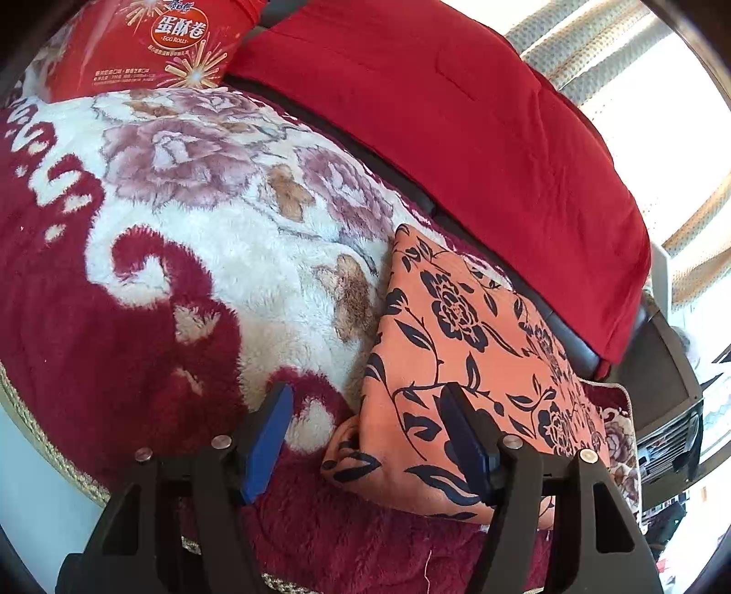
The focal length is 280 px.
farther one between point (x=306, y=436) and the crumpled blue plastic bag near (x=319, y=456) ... Not found.
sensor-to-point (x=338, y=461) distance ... 10.6 centimetres.
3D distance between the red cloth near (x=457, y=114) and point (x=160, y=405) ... 55.3 centimetres.
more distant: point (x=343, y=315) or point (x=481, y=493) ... Point (x=343, y=315).
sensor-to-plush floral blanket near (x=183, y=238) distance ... 11.3 centimetres.
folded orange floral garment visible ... Yes.
